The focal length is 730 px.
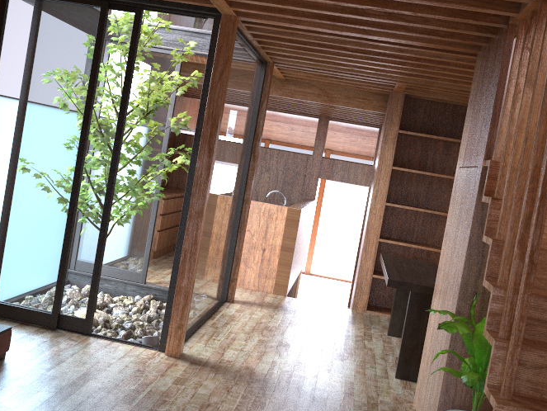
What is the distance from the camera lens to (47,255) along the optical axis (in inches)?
197

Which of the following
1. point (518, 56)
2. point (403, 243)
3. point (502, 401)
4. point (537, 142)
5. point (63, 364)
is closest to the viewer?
point (502, 401)

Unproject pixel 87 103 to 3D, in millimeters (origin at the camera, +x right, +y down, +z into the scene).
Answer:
(-1265, -691, 4902)

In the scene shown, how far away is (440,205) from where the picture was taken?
790 cm

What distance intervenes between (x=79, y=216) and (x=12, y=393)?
1537 mm

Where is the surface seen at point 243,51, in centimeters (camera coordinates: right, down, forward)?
(-23, -120, 569)

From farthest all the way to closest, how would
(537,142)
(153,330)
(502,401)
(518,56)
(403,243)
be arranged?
(403,243) > (153,330) > (518,56) > (537,142) > (502,401)

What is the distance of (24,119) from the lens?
16.3ft

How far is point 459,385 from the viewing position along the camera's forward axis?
3.85 m

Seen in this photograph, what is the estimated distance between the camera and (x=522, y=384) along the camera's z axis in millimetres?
2810

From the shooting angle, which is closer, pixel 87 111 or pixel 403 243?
pixel 87 111

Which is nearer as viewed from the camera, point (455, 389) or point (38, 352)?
point (455, 389)

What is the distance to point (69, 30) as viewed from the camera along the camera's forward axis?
4.91m

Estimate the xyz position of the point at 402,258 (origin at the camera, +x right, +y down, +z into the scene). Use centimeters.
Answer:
(117, 48, 670)

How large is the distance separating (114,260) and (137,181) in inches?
55.0

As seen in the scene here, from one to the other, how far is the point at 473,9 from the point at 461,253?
4.16 feet

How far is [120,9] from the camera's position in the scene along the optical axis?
491 cm

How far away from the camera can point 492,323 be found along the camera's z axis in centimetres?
301

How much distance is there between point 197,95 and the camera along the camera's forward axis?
33.4 ft

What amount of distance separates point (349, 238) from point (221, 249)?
6.27m

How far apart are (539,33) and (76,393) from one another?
2918 mm

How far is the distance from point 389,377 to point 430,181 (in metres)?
3.08

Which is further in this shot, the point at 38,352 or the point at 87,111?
the point at 87,111
